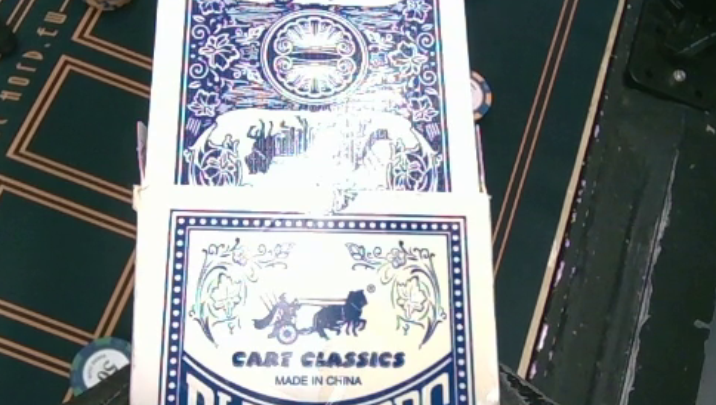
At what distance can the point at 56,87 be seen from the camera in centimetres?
42.2

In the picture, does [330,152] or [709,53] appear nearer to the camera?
[330,152]

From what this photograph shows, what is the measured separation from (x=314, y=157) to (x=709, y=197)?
426 millimetres

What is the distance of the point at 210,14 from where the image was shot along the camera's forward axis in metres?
0.130

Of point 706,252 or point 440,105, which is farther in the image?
point 706,252

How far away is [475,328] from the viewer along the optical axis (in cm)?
11.1

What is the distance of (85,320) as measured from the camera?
376mm

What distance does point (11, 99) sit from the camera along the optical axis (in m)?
0.415

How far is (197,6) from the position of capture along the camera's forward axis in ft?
0.427

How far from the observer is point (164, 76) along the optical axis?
12.4cm

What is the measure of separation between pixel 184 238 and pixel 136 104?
34.2 cm

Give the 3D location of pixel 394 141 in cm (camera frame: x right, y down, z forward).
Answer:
(0.7, -1.1, 12.3)

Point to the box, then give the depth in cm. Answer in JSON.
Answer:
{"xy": [309, 401], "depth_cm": 10.4}

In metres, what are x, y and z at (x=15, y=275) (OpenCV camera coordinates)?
(-0.207, 0.044, 0.379)

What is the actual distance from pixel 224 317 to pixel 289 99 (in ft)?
0.143

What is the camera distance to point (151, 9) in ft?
1.476

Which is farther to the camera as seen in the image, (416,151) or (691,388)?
(691,388)

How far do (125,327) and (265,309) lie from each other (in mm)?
302
